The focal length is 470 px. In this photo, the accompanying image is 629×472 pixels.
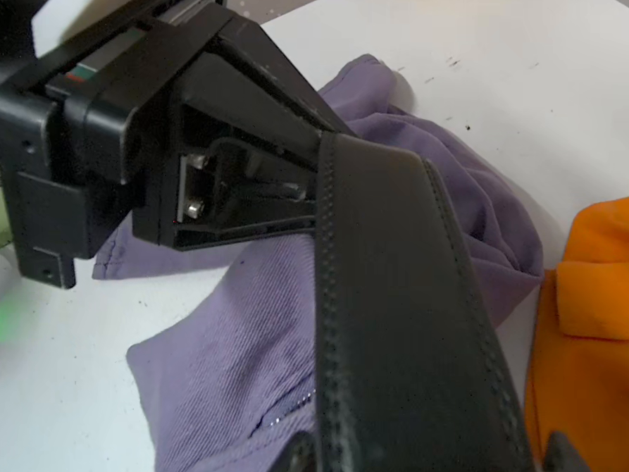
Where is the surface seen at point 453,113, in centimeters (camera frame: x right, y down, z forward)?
(14.3, -11.7, 46.2)

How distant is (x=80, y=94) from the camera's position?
129 millimetres

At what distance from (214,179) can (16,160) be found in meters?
0.052

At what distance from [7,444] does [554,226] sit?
0.440m

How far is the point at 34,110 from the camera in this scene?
0.127 meters

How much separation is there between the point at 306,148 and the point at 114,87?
52mm

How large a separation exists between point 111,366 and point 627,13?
1.999 feet

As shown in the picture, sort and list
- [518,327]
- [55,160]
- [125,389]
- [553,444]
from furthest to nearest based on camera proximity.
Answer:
[125,389]
[518,327]
[55,160]
[553,444]

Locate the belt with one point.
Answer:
(400, 315)

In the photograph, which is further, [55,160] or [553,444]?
[55,160]

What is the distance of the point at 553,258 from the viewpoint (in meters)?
0.350

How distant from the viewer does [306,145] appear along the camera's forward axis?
6.05 inches

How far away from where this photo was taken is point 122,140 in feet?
0.423

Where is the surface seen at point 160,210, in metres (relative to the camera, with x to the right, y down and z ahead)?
(-0.047, -0.009, 0.171)

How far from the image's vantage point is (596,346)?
0.288 metres

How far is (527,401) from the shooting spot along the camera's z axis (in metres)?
0.305

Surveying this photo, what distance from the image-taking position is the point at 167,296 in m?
0.450

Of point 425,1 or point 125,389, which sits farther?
point 425,1
